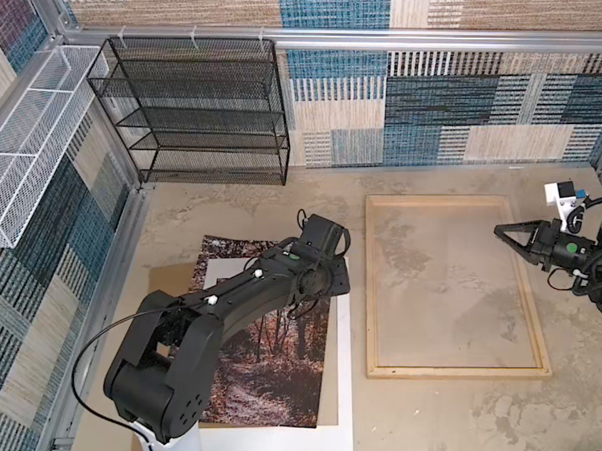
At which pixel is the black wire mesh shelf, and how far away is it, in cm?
(190, 110), 112.7 cm
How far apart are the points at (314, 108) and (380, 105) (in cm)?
15.4
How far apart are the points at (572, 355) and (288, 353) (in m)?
0.54
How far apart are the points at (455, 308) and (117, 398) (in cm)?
68.6
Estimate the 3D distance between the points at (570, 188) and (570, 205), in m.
0.03
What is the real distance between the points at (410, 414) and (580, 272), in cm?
37.9
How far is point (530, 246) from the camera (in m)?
0.79
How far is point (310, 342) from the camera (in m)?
0.94
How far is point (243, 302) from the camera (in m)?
0.57
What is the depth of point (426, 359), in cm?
93.9
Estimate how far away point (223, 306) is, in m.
0.54
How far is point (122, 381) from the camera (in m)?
0.49
